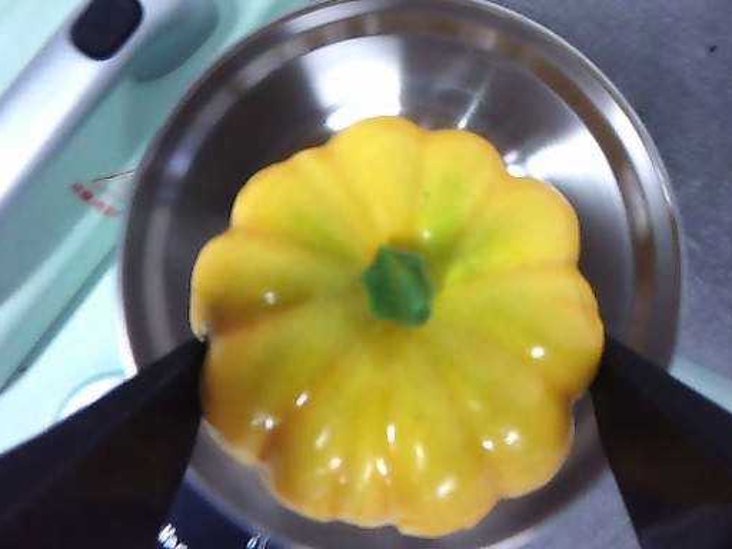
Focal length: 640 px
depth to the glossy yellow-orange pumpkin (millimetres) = 101
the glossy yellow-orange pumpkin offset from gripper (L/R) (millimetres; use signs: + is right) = -1
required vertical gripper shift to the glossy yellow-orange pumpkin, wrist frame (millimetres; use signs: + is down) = -20
